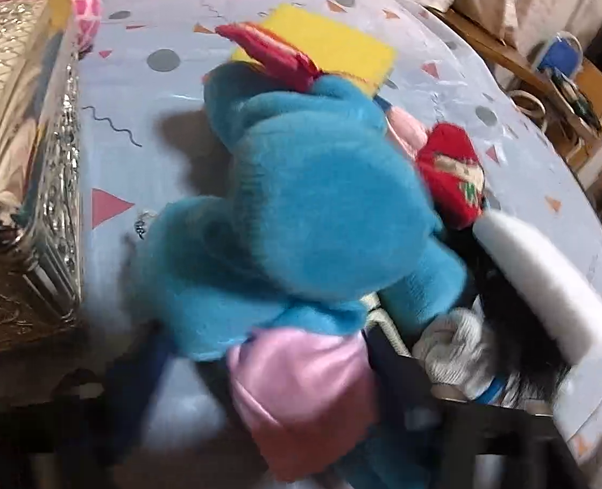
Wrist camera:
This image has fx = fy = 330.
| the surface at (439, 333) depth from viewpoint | 13.8 cm |
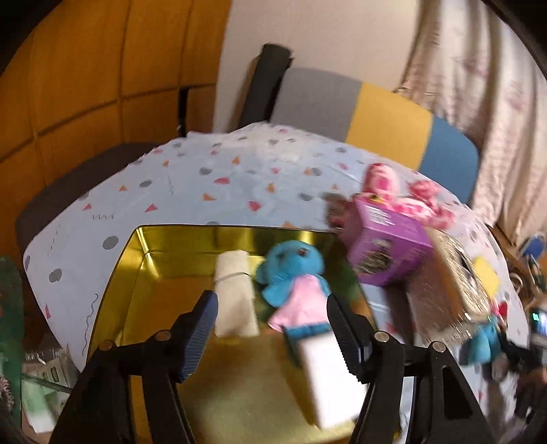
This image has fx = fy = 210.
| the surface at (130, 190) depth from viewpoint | 37.5 cm |
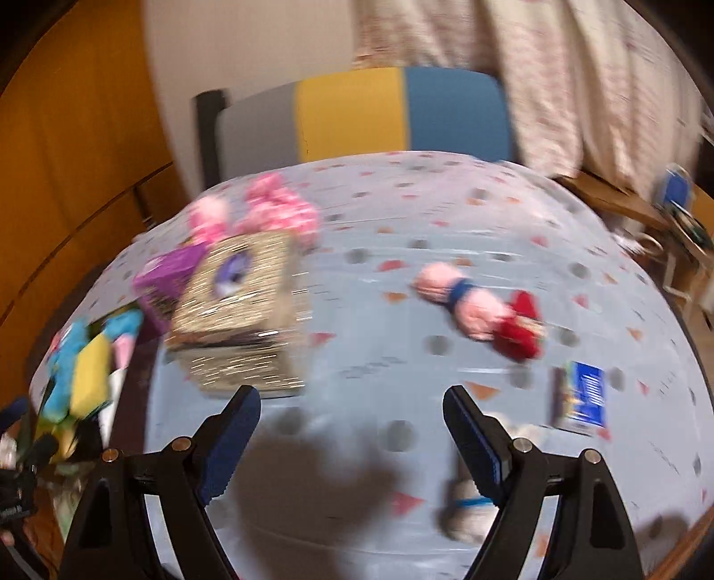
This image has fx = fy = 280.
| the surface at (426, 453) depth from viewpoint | 21.0 cm |
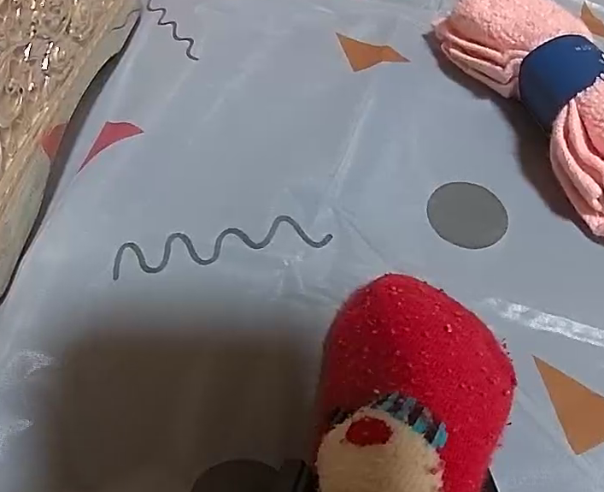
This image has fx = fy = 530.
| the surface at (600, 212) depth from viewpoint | 15.6 cm |
